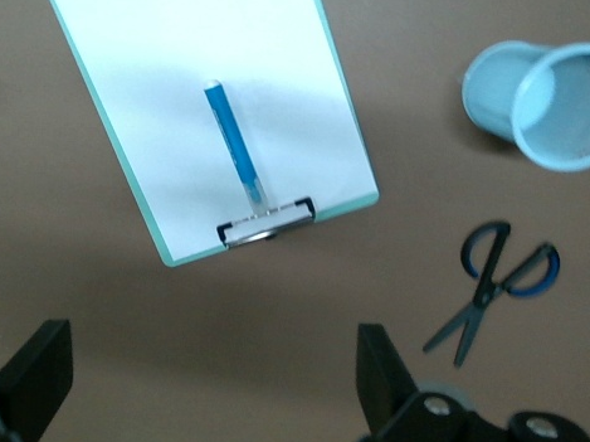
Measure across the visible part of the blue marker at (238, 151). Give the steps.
True span ≈ 13.3 cm
Edges: (211, 82), (263, 213)
Span in pixels = √((263 - 211)² + (213 - 82)²) = 141 px
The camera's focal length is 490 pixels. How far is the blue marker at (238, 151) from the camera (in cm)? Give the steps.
Distance = focal length × true span / span in pixels = 490 × 13.3 / 141 = 46.2 cm
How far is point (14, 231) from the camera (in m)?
0.484
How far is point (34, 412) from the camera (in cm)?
12.3
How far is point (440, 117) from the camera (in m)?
0.444
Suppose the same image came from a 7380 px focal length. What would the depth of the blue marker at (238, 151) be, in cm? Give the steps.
Distance = focal length × true span / span in pixels = 7380 × 13.3 / 141 = 696.1 cm
